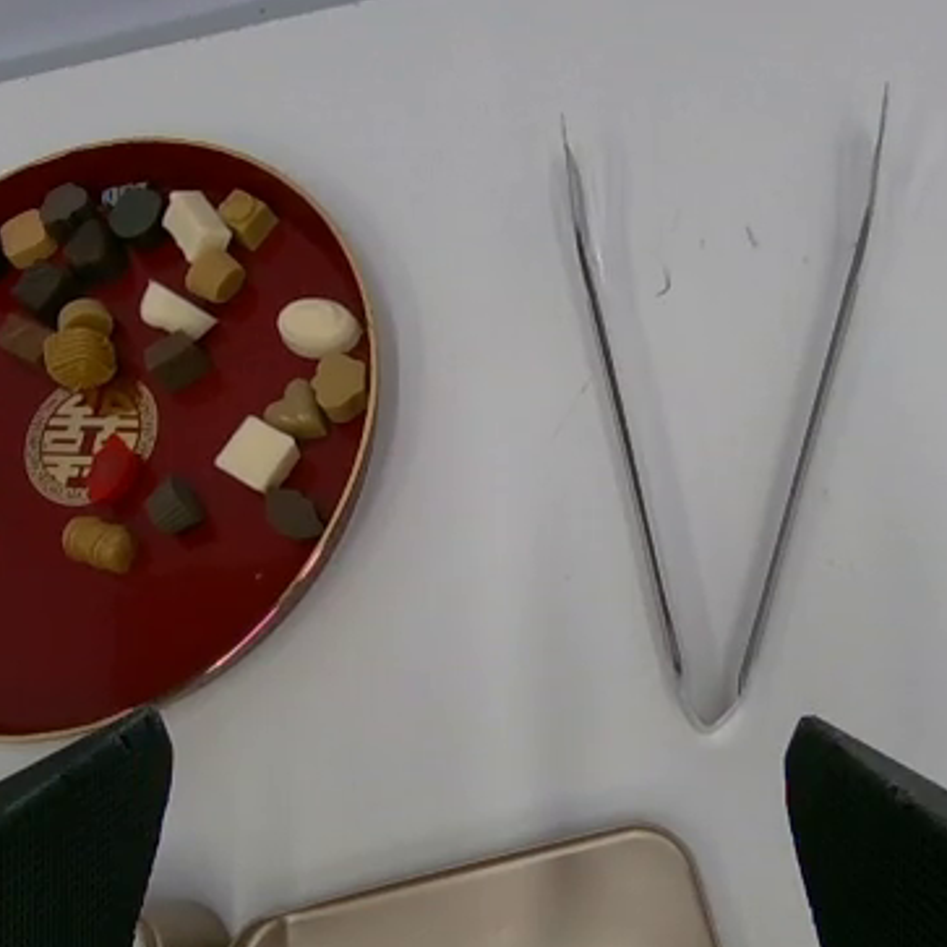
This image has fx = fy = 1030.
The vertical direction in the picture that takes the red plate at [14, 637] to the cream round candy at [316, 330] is up.
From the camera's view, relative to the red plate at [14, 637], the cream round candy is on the right.
